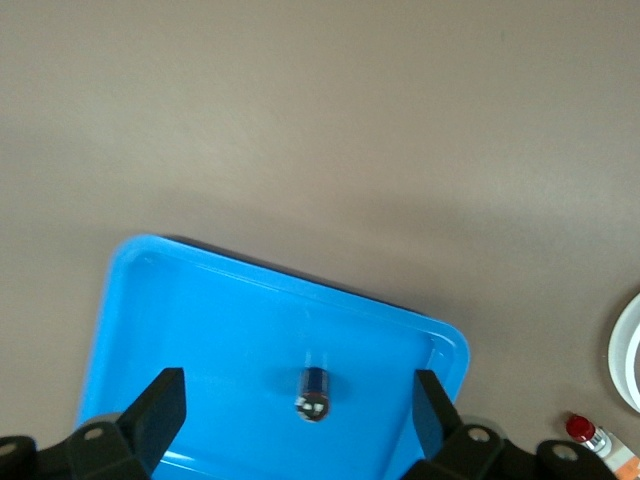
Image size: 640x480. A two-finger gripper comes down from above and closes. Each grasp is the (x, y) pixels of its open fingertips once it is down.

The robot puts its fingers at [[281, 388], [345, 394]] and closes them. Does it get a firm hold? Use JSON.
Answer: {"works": true}

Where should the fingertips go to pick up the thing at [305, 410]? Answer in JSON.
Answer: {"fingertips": [[286, 389], [341, 392]]}

